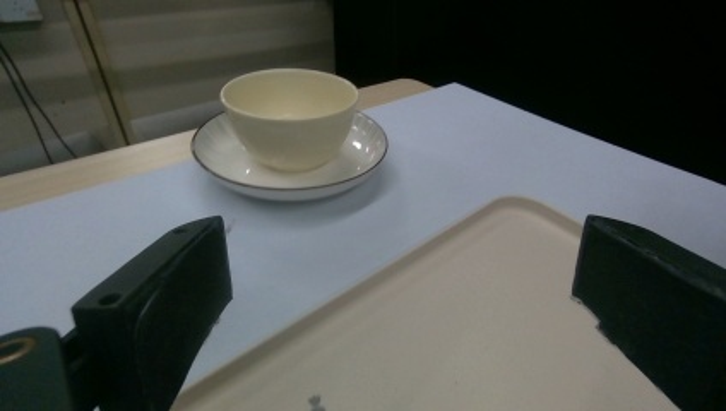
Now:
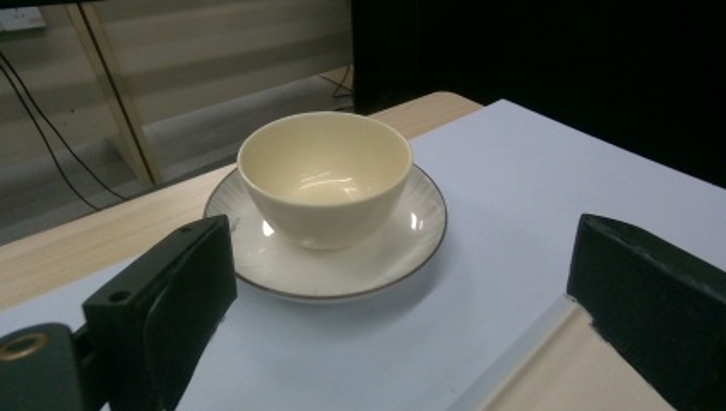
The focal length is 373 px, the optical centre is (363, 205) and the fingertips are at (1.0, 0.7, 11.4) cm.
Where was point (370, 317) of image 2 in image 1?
[323, 215]
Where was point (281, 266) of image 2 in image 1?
[254, 180]
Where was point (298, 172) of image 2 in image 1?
[268, 112]
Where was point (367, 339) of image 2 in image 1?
[319, 228]
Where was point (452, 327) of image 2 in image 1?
[387, 223]
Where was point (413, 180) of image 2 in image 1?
[364, 126]
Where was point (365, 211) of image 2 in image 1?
[319, 129]
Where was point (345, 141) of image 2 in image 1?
[308, 91]
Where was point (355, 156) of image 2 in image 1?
[315, 100]
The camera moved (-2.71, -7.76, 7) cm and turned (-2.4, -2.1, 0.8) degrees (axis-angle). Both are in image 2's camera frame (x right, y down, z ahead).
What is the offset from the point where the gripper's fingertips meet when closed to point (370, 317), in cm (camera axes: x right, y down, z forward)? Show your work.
Match in image 1: (323, 215)
Lens distortion: small
Corrected for the turn = (323, 215) rotated by (2.4, 2.1, -0.8) degrees = (337, 200)
Disparity in y = 200 - 317 = -117 px
Pixels from centre = 200 - 205 = -5 px
Depth = (focal length · move down - pixels from centre · move ahead) / disparity = (373 · (-7.76) - (-5) · 7) / (-117) = (-2894.48 - (-35)) / (-117) = -2859.48 / (-117) = 24.4 cm
Right of the camera = (x - centre x) · depth / focal length = (370 - 363) · 24.4 / 373 = 0.5 cm
Down from the camera = (y - centre y) · depth / focal length = (317 - 205) · 24.4 / 373 = 7.3 cm
From the fingertips = (right, down, depth) - fingertips = (0.5, 7.3, 24.4) - (1.0, 0.7, 11.4) = (-0.5, 6.6, 13.0) cm
Between the fingers? no
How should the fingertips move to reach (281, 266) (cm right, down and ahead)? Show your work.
Match in image 1: (254, 180)
Lens distortion: small
Corrected for the turn = (254, 180) rotated by (2.4, 2.1, -0.8) degrees = (268, 166)
Disparity in y = 166 - 266 = -100 px
Pixels from centre = 166 - 205 = -39 px
Depth = (focal length · move down - pixels from centre · move ahead) / disparity = (373 · (-7.76) - (-39) · 7) / (-100) = (-2894.48 - (-273)) / (-100) = -2621.48 / (-100) = 26.2 cm
Right of the camera = (x - centre x) · depth / focal length = (281 - 363) · 26.2 / 373 = -5.8 cm
Down from the camera = (y - centre y) · depth / focal length = (266 - 205) · 26.2 / 373 = 4.3 cm
From the fingertips = (right, down, depth) - fingertips = (-5.8, 4.3, 26.2) - (1.0, 0.7, 11.4) = (-6.8, 3.6, 14.8) cm
Between the fingers? no
